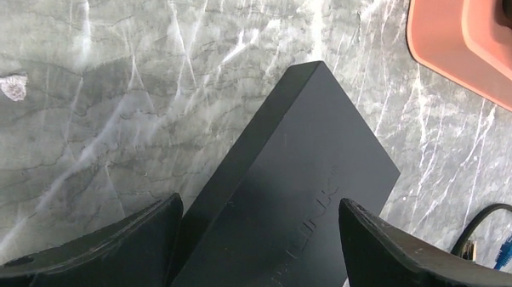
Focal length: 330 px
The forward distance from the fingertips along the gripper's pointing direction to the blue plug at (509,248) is 83 mm.
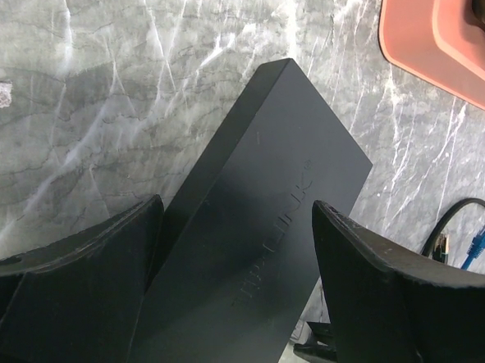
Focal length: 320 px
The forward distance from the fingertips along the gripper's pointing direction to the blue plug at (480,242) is 89 mm.
